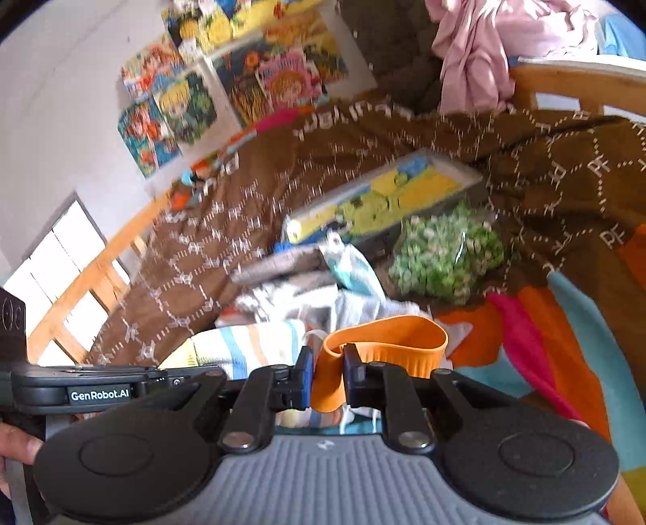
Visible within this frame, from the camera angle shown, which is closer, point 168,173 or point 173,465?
point 173,465

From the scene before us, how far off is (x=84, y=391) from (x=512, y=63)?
2.588ft

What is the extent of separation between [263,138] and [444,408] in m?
0.958

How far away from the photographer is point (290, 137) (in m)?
0.827

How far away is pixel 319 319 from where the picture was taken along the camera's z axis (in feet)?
0.993

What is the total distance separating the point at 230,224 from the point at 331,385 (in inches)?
26.92

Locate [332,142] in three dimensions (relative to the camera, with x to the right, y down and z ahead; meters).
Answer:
(0.014, -0.376, 0.756)

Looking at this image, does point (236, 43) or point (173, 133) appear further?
point (173, 133)

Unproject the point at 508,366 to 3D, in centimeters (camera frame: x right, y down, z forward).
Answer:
(15.6, 7.4, 21.7)

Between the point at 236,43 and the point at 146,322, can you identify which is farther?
the point at 236,43

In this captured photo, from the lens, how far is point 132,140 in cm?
115.2

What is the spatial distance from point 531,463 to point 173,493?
6.6 cm

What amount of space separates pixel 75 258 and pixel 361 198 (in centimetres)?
195.1

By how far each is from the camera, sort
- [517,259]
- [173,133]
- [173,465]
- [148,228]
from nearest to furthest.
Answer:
[173,465]
[517,259]
[148,228]
[173,133]

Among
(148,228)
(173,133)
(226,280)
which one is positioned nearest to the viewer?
(226,280)

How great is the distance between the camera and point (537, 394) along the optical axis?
0.582ft

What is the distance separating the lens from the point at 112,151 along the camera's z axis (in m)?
1.158

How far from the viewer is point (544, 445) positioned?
44mm

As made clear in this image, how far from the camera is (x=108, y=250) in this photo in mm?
703

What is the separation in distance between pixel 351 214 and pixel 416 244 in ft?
0.850

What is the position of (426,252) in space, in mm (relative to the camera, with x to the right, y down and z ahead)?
(122, -35, 353)

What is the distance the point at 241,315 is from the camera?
1.295ft

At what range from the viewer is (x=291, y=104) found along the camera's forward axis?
45.50 inches
